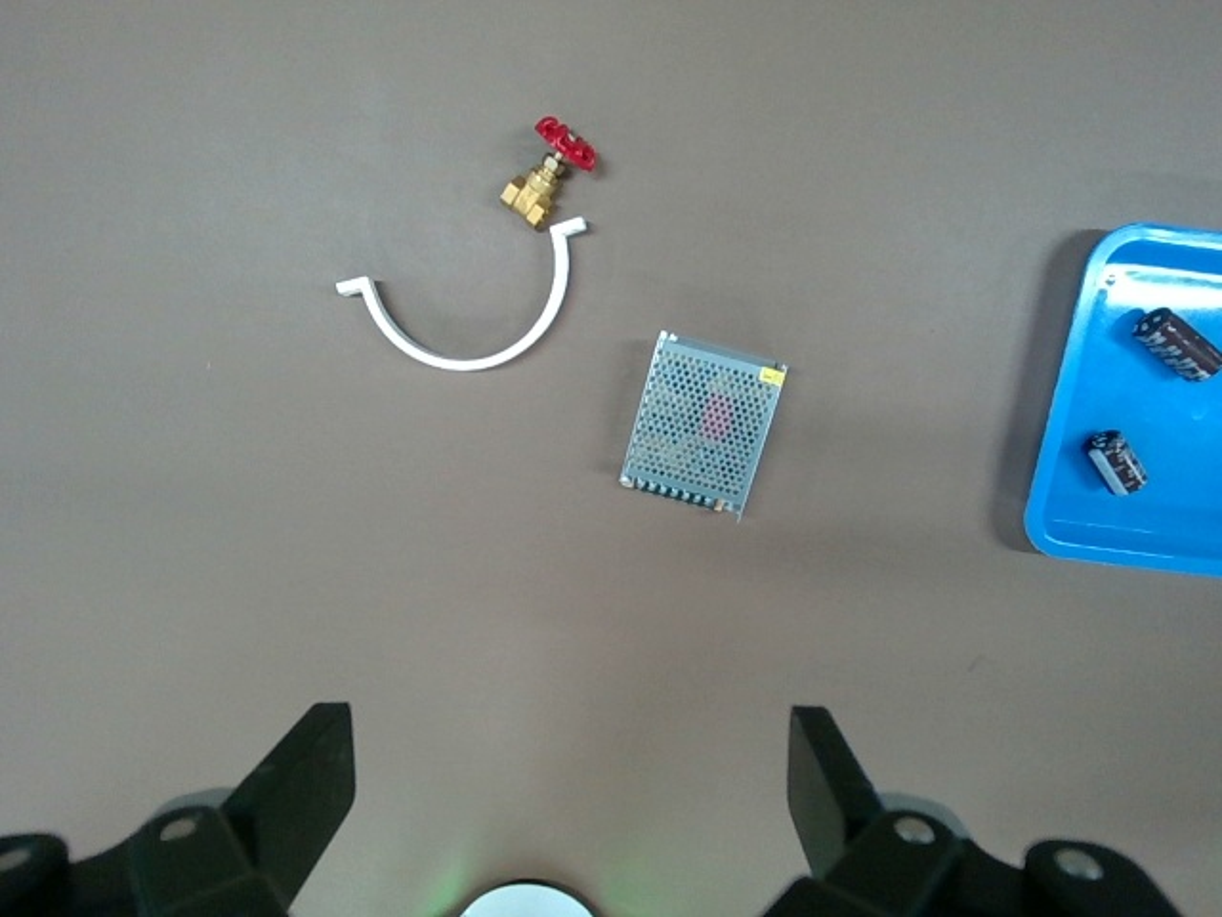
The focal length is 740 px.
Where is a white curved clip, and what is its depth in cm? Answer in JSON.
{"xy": [354, 287], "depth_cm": 57.1}
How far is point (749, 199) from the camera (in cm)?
57.5
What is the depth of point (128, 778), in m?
0.685
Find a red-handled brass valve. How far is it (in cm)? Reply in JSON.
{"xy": [527, 195], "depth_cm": 55.4}
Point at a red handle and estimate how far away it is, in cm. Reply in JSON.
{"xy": [554, 132], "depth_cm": 53.4}
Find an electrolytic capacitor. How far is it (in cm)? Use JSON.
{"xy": [1110, 449], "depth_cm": 58.4}
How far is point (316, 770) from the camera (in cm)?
13.3
